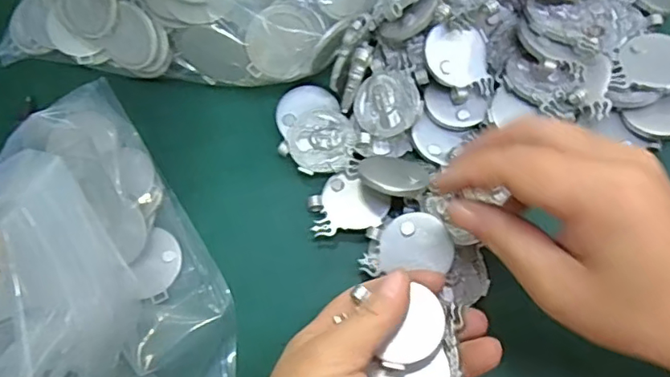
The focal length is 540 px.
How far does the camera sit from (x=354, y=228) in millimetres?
303

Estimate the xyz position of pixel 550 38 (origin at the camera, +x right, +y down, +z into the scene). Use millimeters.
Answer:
(121, -84, 305)

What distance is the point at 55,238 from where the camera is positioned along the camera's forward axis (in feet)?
0.600

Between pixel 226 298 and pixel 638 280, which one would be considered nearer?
pixel 638 280

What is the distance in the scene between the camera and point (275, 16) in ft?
0.975

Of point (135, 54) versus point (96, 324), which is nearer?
point (96, 324)

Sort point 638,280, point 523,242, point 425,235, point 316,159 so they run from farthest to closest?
point 316,159
point 425,235
point 523,242
point 638,280

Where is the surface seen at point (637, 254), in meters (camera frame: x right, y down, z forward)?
(0.105, 0.023, 0.189)

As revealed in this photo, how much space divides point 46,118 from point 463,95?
22.7cm

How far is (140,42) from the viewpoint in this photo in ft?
1.059

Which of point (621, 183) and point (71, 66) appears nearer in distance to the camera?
point (621, 183)

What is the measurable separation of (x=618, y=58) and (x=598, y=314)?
18.3 centimetres

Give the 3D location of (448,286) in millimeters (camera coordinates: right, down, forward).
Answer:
(62, 54, 296)

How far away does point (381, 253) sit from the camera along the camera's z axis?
292 millimetres

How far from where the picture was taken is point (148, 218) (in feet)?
1.018

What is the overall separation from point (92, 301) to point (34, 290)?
0.021 m

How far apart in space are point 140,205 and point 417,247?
0.507ft

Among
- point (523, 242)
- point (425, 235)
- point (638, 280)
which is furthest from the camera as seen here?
point (425, 235)

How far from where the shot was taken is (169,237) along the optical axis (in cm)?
31.3

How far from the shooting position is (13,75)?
34.8 cm

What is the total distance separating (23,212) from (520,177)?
17.6 cm

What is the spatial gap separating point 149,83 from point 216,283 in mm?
138

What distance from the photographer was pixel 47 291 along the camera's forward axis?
0.592 feet
